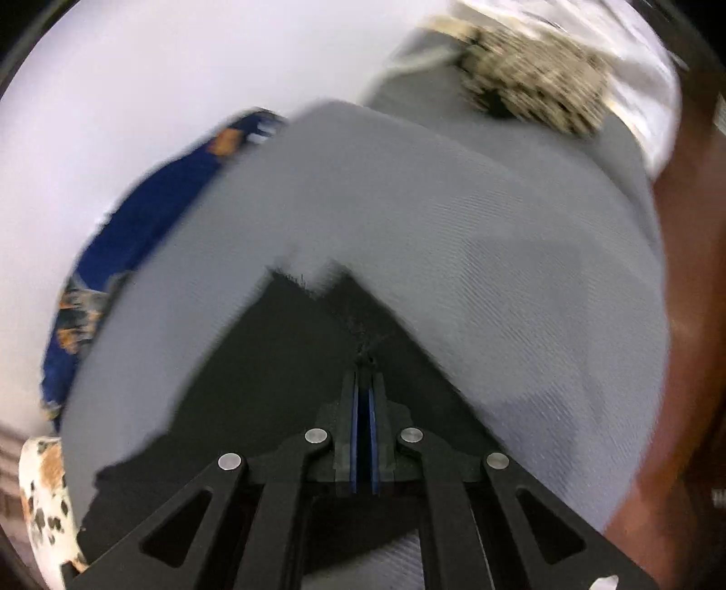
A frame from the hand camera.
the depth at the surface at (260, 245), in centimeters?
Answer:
about 27.4 centimeters
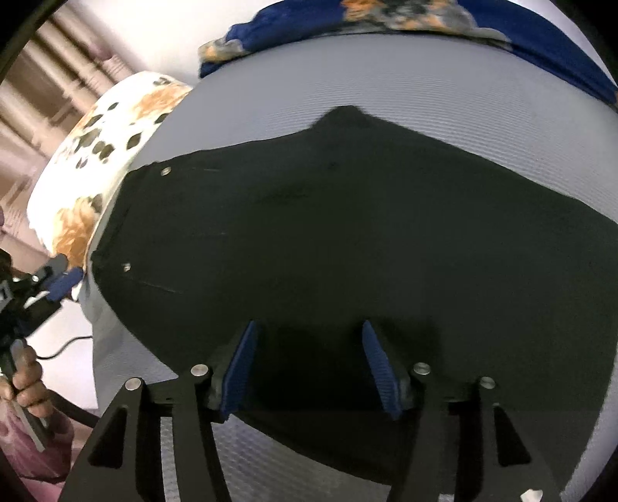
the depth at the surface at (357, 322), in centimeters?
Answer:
about 12.3 centimeters
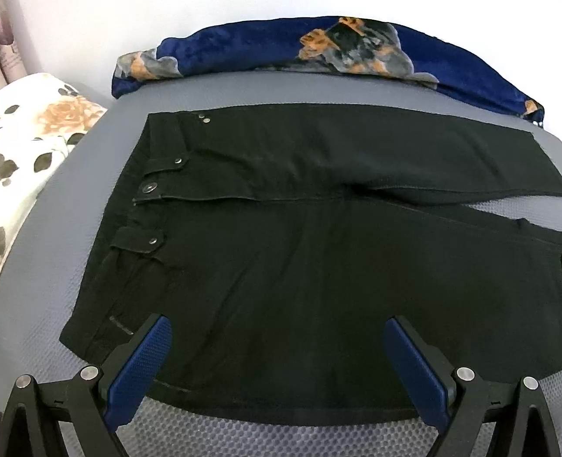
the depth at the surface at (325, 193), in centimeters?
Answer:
about 26.1 centimeters
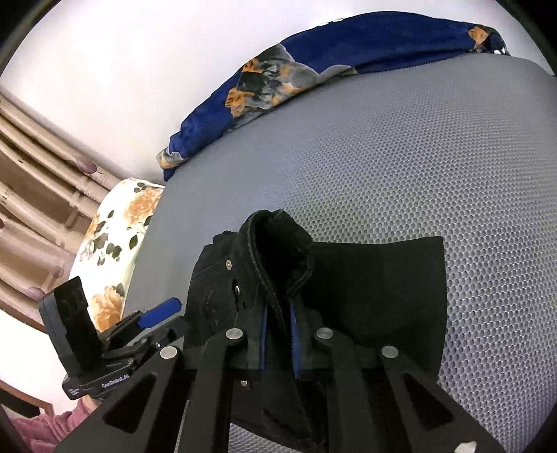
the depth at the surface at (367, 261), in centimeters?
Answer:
about 15.6 centimeters
